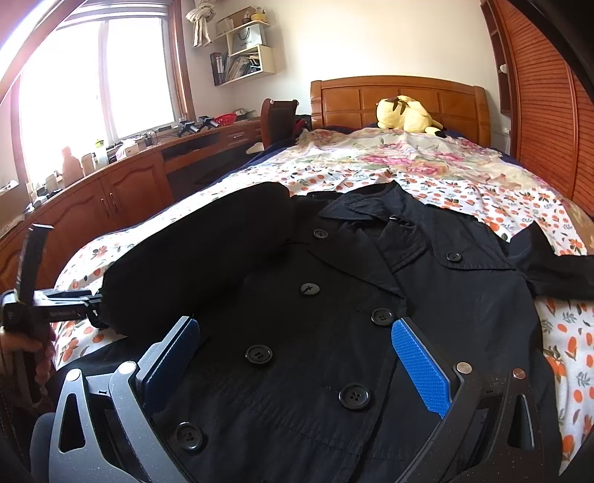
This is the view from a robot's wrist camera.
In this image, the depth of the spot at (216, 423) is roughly 0.11 metres.
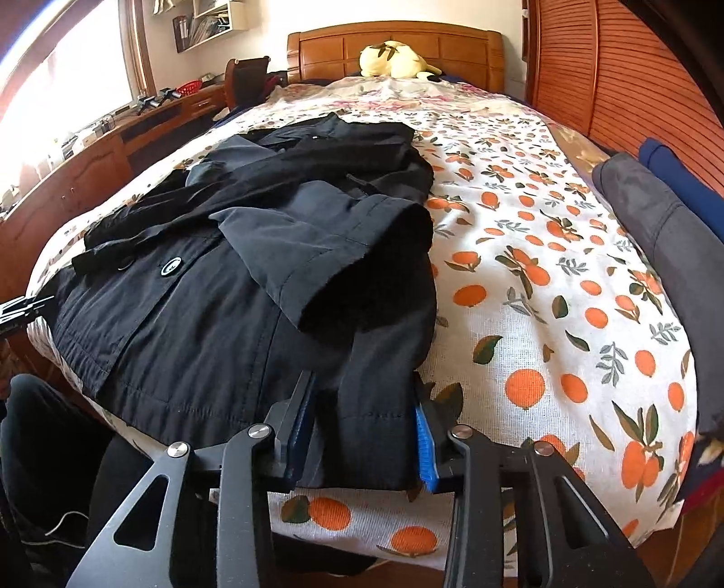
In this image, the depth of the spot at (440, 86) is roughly 0.99 metres.
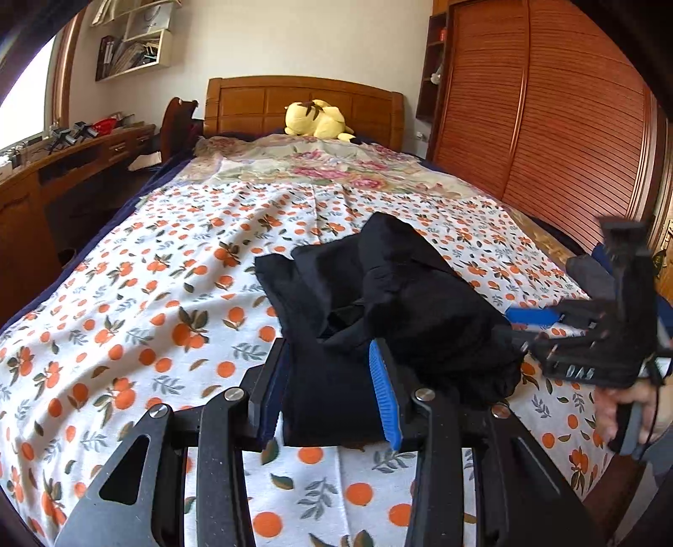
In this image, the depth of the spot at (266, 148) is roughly 1.17 metres.
